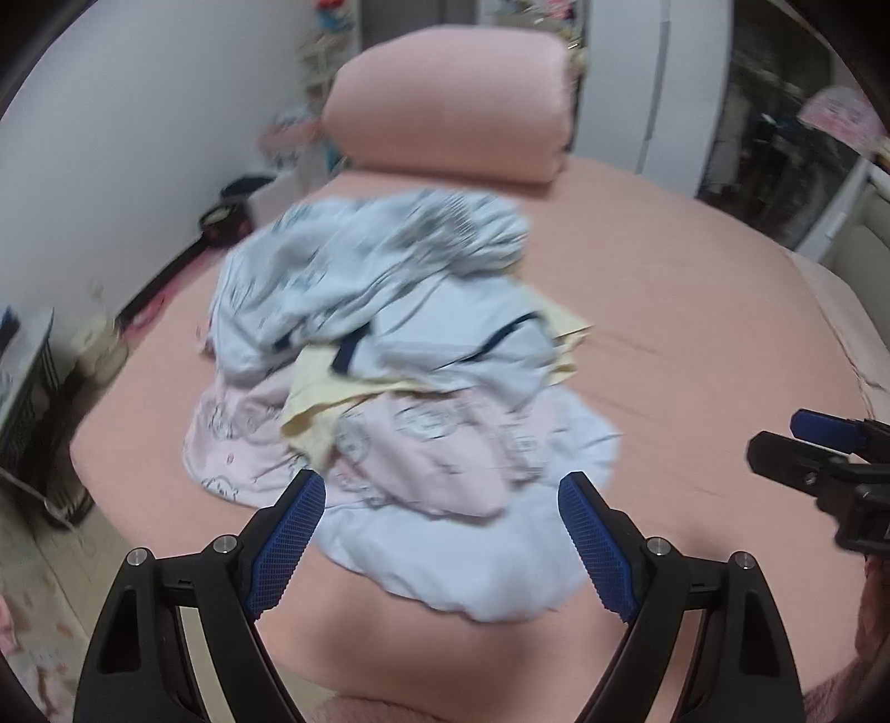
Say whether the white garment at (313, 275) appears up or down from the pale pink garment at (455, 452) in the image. up
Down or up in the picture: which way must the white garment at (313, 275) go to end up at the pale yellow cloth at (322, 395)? down
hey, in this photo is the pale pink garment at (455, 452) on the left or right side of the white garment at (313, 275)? right
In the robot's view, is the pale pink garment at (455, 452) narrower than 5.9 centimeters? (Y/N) N
